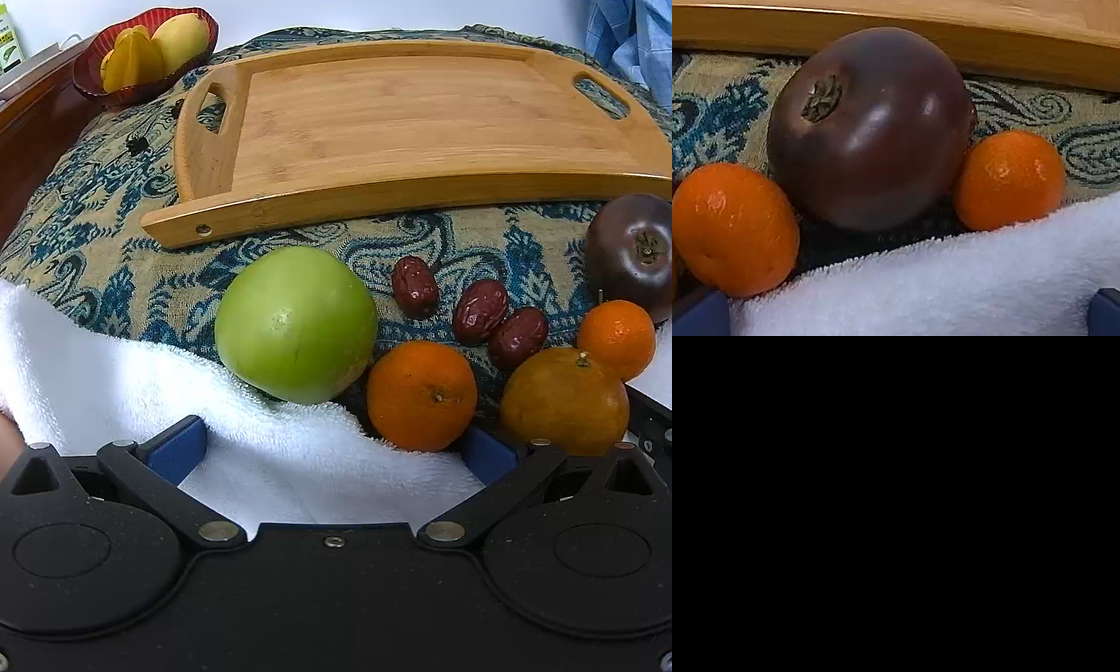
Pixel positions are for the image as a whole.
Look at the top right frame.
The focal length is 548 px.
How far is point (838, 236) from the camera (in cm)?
17.4
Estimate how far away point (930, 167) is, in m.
0.148
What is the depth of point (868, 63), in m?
0.154
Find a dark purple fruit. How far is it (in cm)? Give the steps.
Position in the image: (871, 127)
Opposite edges: (788, 194), (957, 68)
Size in pixels = sqrt((957 - 788)^2 + (194 - 68)^2) = 211 px
Real size: about 6.1 cm
Distance = focal length * real size / size in pixels = 548 * 6.1 / 211 = 15.8 cm
